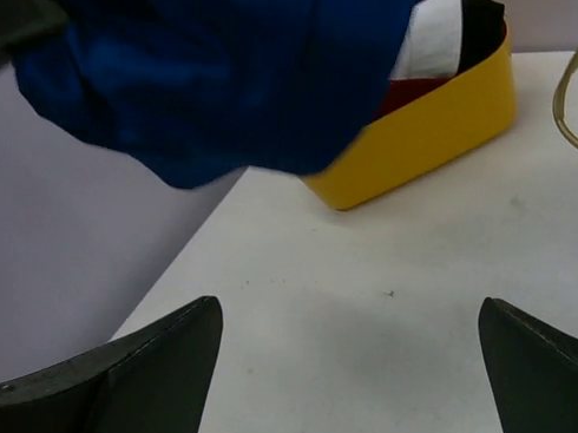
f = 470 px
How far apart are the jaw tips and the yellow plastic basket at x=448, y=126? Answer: 0.433 m
